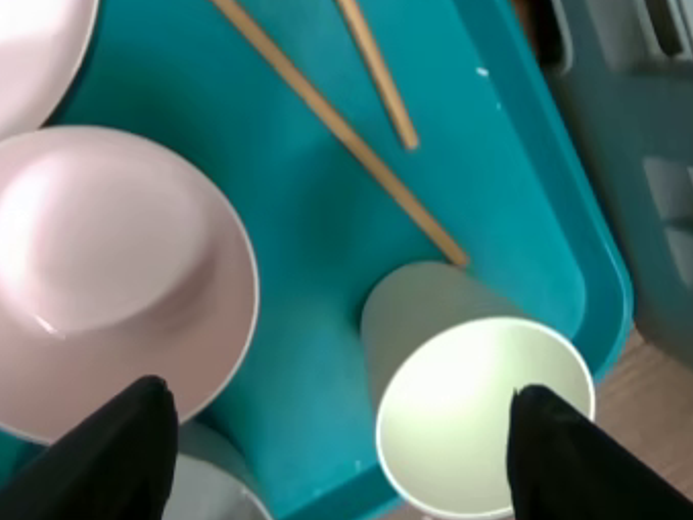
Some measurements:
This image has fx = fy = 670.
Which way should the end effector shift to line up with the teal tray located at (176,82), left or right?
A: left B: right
A
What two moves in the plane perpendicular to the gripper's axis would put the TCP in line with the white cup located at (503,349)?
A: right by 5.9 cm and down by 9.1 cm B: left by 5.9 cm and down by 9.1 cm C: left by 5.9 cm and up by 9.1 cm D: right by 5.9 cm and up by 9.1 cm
A
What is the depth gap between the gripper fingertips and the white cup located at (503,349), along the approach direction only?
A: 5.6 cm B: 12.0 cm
B
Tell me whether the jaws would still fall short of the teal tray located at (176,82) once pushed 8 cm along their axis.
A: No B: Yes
B
